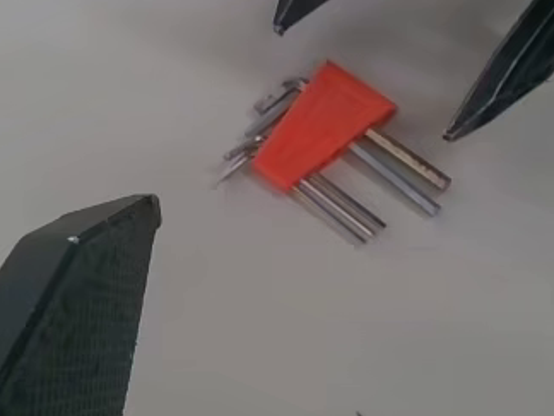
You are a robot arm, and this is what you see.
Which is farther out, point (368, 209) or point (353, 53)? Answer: point (353, 53)
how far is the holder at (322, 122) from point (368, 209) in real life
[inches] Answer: 1.3
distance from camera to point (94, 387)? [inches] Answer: 3.1
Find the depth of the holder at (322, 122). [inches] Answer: 8.8
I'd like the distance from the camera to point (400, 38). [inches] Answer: 9.8
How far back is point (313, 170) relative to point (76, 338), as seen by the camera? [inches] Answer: 5.7
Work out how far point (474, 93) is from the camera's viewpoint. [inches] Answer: 7.8
